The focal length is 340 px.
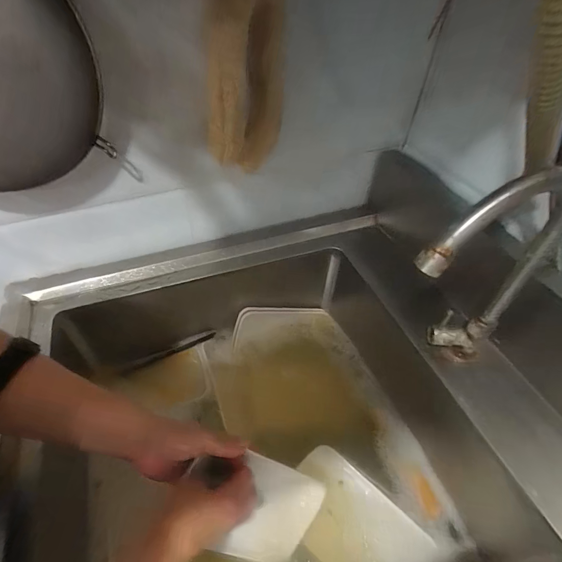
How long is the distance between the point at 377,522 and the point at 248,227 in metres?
0.527

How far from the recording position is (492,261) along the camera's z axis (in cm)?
53.2

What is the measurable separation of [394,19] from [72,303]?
0.591 meters

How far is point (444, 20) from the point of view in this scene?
1.732ft

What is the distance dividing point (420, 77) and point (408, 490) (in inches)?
26.05

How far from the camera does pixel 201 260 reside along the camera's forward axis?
1.959ft

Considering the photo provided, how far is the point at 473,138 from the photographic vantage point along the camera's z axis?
0.539 meters

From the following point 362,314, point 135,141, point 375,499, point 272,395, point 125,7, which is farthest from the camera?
point 362,314

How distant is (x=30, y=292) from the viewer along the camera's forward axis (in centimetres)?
51.0

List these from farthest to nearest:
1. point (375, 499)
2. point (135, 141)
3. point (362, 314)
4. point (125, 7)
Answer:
point (362, 314), point (375, 499), point (135, 141), point (125, 7)

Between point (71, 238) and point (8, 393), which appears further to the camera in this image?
point (71, 238)

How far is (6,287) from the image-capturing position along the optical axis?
0.508 meters

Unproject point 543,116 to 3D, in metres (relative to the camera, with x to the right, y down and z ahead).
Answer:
(0.179, -0.112, 0.277)

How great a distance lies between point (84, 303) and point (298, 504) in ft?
1.432

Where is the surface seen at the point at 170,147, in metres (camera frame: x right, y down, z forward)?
(-0.160, -0.185, 0.492)

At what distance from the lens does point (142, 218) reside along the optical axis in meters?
0.560

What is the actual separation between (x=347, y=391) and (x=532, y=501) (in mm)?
287

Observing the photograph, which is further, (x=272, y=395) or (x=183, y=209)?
(x=272, y=395)

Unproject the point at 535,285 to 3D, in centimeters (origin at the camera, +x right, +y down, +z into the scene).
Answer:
(30.2, 1.0, 45.8)

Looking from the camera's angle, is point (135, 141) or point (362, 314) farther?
point (362, 314)

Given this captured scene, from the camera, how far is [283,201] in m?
0.637

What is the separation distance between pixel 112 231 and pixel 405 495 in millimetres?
624

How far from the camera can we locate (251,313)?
0.686 metres
